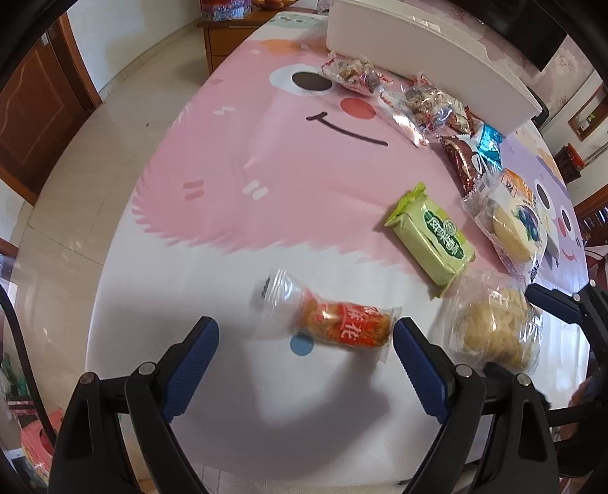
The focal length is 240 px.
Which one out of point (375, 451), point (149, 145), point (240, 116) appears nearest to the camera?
point (375, 451)

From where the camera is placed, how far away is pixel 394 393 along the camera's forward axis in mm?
113

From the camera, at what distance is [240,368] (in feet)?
0.363

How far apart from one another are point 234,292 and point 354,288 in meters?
0.066

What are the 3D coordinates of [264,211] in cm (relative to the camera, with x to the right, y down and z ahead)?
(-2.4, -2.2, 14.2)

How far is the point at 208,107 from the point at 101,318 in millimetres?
185

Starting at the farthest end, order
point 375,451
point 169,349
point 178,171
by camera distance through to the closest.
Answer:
1. point 178,171
2. point 375,451
3. point 169,349

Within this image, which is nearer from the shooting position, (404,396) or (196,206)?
(404,396)

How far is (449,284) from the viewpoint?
12.5 centimetres

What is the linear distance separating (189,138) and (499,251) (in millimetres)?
263

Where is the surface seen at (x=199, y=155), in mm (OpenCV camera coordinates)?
(-75, -67, 152)

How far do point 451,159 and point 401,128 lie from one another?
54 mm

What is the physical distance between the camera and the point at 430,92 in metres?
0.170

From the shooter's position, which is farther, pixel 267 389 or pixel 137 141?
pixel 137 141

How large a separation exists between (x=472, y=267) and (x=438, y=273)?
0.048 metres

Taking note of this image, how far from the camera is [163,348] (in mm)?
108

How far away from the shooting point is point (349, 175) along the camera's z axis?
0.159 m

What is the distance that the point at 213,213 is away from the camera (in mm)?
138

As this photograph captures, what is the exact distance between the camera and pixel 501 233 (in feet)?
0.462

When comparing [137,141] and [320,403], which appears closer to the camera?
[320,403]

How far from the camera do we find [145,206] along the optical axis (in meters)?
0.135

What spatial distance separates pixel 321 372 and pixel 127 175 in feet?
3.925

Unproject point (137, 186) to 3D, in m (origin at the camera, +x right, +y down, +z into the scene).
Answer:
(-0.121, -0.045, 0.139)
